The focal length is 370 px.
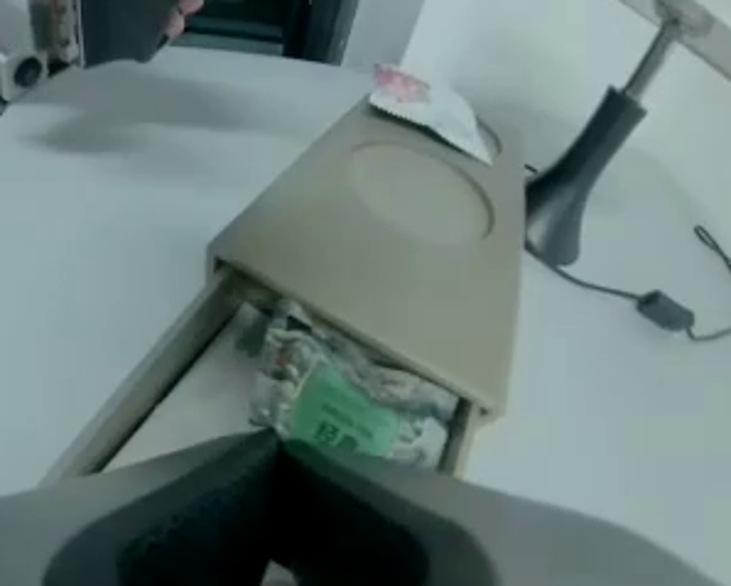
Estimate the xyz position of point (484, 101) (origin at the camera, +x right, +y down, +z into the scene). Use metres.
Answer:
(0.191, -0.283, 0.525)

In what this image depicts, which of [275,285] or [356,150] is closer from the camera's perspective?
[275,285]

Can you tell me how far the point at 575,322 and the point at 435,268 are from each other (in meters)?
0.187

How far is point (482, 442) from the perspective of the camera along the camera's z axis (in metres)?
0.196

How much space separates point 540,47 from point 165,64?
0.523 m

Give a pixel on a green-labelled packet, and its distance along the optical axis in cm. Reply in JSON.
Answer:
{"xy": [354, 403], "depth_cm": 12.3}

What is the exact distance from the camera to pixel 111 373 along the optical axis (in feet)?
0.464

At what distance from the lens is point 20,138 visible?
18.8 centimetres

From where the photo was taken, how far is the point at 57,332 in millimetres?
139

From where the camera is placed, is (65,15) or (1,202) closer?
(65,15)

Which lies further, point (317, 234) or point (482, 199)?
point (482, 199)

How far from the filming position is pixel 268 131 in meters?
0.289

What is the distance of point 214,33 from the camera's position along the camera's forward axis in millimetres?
853

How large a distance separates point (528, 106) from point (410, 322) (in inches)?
23.46

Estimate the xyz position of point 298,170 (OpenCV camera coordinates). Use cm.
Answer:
(-2.9, -5.5, 15.9)

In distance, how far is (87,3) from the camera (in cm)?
11.8

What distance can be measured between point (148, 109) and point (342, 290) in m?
0.266

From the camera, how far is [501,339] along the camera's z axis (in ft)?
0.468
